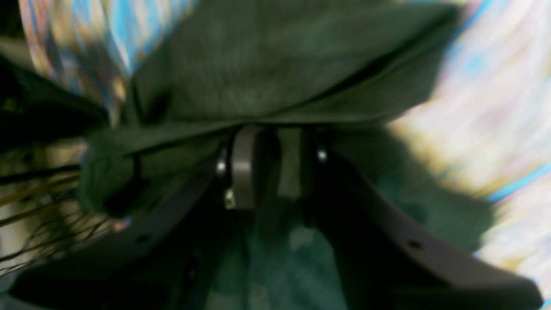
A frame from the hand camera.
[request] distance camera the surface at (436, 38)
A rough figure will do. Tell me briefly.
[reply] 114mm or so.
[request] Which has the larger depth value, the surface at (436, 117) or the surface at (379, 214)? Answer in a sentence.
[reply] That would be the surface at (436, 117).
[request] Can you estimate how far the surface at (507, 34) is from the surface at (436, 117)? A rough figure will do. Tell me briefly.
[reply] About 47mm.
